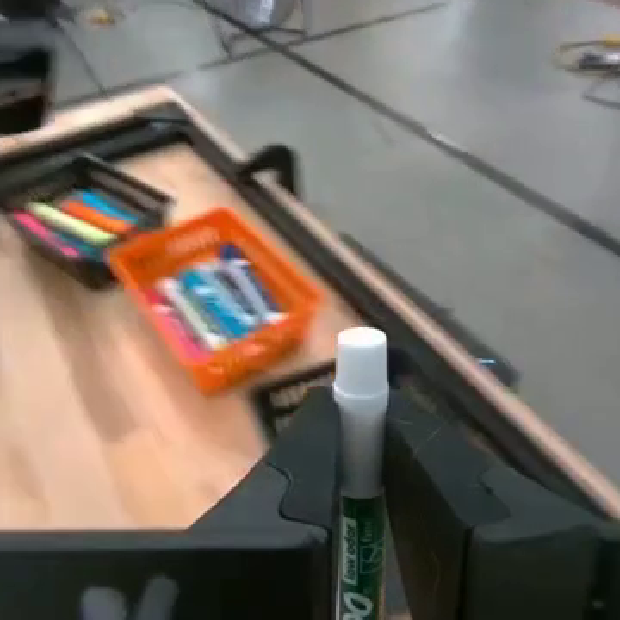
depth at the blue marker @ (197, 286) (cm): 47
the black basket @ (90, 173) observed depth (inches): 23
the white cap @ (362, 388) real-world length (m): 0.03
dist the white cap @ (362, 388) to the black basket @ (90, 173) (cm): 57
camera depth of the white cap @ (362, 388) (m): 0.10
